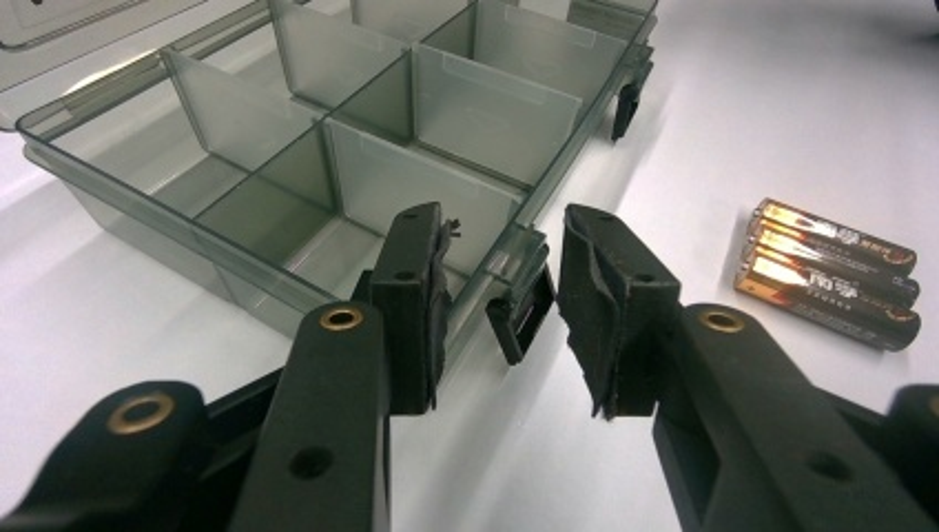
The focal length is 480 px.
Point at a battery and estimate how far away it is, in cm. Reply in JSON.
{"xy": [816, 293], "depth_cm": 15.0}
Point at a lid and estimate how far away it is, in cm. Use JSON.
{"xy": [74, 38], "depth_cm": 22.6}
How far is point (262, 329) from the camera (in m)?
0.14
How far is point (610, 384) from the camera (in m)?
0.08
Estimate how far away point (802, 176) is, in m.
0.21
